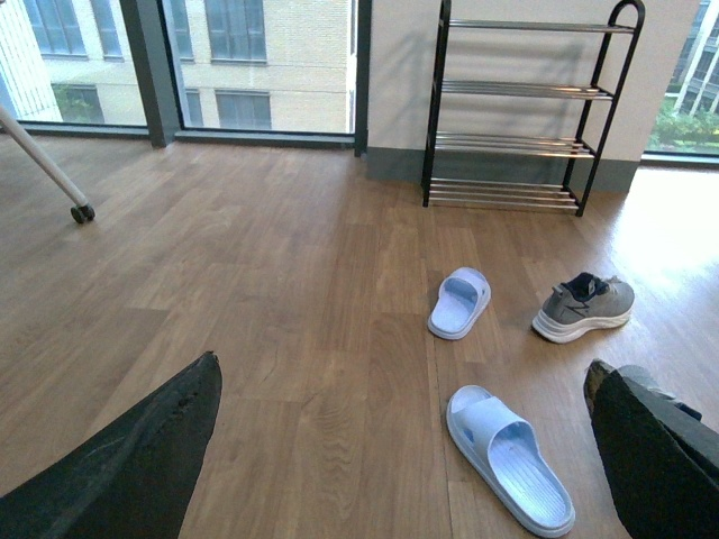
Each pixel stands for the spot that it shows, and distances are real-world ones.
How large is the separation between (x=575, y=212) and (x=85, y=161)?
73.74 inches

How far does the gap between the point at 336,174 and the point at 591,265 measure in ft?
3.099

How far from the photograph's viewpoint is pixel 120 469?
0.067m

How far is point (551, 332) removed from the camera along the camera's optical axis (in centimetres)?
87.6

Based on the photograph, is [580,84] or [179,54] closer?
[580,84]

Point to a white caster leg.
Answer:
(51, 168)

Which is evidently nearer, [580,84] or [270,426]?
[270,426]

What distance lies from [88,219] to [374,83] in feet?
3.183

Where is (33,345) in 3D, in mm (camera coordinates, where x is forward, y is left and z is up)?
(849, 623, -133)

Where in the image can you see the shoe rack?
(519, 107)

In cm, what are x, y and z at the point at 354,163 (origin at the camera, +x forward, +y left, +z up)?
(179.1, 1.8, 44.9)

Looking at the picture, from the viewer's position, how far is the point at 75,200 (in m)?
1.339

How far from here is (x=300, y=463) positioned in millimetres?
645

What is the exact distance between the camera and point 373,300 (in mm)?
991

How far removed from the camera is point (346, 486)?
616 mm

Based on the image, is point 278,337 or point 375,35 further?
point 375,35

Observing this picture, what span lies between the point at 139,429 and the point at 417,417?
27.18 inches

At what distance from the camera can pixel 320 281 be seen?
1.053 meters

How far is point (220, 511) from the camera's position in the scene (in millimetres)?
583
